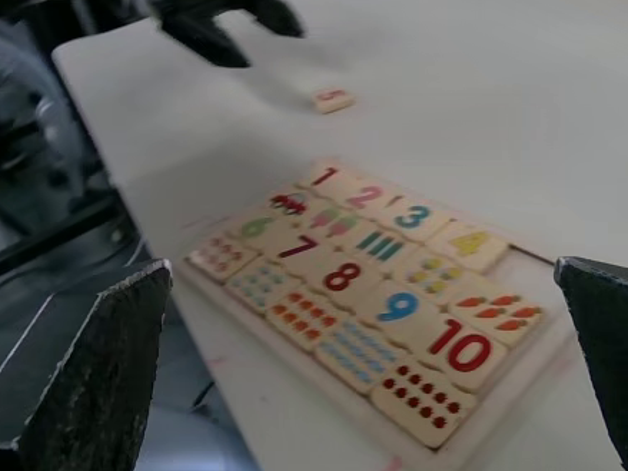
[request] What distance is the surface at [83, 404] from the camera at?
[reply] about 66 mm
[request] Which object, the surface at [540, 319] or the surface at [281, 181], has more distance to the camera?
[reply] the surface at [281, 181]
[request] the camera and the surface at [266, 13] less than 600 mm apart? Reply YES or NO.
[reply] YES
